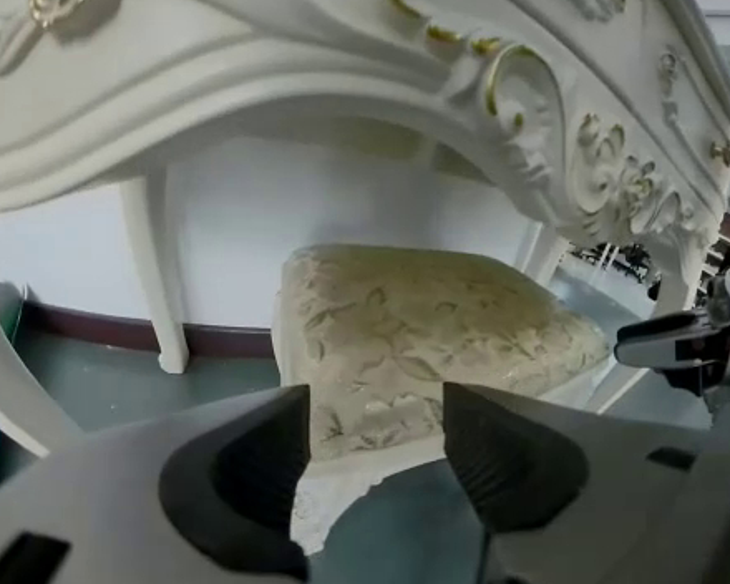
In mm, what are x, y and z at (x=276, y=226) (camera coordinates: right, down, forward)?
(-180, -129, 479)

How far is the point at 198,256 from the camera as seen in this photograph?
18.85 inches

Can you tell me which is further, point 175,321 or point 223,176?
point 175,321

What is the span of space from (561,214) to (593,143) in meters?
0.039

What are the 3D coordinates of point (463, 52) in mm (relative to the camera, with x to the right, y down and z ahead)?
(29, -71, 52)

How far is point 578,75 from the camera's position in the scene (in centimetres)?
6.3

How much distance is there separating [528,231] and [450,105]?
0.698m

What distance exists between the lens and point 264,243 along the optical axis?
49.5 cm

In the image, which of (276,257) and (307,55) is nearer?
(307,55)

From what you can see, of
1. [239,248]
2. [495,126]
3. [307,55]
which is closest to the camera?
[307,55]

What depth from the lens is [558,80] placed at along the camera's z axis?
0.063 m

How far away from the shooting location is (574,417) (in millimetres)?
52

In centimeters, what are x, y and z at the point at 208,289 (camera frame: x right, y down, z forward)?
(-36.2, 0.0, 53.2)

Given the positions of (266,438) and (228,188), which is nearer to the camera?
(266,438)

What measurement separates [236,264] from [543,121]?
0.561m

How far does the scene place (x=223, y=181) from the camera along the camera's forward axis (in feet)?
1.322

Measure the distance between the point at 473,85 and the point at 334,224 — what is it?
18.18 inches

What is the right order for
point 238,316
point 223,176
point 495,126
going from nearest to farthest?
point 495,126
point 223,176
point 238,316

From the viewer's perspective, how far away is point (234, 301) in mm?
566

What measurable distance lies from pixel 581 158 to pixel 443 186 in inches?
17.89

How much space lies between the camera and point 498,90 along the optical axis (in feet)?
0.202

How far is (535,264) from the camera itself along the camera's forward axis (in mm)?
601

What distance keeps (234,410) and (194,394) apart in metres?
0.635
